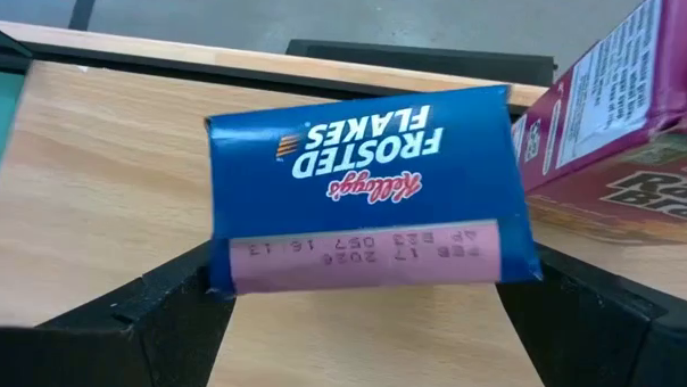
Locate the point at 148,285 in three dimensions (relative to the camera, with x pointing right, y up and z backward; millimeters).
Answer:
(-38, -18, -71)

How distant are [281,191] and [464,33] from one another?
3.982ft

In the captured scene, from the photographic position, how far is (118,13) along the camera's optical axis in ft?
4.07

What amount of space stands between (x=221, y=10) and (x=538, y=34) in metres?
1.01

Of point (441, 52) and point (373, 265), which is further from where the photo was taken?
point (441, 52)

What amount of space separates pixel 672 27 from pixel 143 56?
11.32 inches

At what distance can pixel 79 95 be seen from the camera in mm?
229

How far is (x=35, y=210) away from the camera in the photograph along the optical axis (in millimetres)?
219

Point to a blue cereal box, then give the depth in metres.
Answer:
[359,179], 0.075 metres

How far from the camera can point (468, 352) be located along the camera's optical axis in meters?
0.19

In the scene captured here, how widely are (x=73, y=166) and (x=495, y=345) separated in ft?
0.86

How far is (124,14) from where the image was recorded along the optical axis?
4.066 feet

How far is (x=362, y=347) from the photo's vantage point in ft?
0.63

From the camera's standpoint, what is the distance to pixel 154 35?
3.987 feet

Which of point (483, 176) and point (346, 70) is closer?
point (483, 176)

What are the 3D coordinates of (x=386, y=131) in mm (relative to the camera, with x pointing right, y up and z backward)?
(9, 13, -76)

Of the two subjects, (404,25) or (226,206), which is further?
(404,25)

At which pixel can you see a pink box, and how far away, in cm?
(627, 109), 8.8 cm

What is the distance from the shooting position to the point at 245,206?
0.254ft
